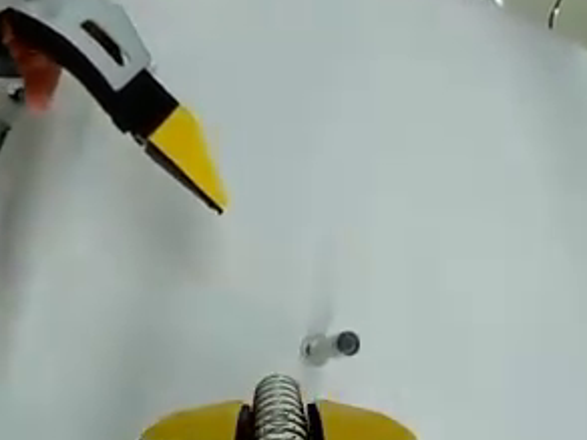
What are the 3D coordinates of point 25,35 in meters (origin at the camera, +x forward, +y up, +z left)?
(0.144, 0.080, 0.113)

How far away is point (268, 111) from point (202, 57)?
65 millimetres

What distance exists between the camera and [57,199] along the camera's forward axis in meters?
0.227

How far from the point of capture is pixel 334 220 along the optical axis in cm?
25.6

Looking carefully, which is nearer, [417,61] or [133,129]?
[133,129]

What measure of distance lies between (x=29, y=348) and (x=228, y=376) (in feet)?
0.368

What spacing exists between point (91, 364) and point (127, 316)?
0.034m

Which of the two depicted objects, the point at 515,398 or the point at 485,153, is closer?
the point at 515,398

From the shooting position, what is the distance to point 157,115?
163mm

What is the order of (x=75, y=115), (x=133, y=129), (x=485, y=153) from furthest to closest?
(x=485, y=153), (x=75, y=115), (x=133, y=129)

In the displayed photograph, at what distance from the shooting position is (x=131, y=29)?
0.157m

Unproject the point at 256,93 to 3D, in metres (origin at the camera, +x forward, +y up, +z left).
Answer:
(0.279, 0.086, 0.024)

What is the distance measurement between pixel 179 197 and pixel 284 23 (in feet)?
0.551

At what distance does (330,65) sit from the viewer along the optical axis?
0.301 meters

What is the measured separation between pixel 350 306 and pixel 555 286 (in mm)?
167

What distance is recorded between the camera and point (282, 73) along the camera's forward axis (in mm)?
290

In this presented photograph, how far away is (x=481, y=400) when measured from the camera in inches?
9.12

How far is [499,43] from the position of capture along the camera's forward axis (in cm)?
35.9

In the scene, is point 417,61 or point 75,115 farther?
point 417,61

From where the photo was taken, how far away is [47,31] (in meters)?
0.140

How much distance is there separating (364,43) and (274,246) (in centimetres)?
18.6

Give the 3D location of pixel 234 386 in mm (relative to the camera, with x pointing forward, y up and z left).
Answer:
(211, -88, 30)

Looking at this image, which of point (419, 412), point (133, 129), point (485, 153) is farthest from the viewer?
point (485, 153)
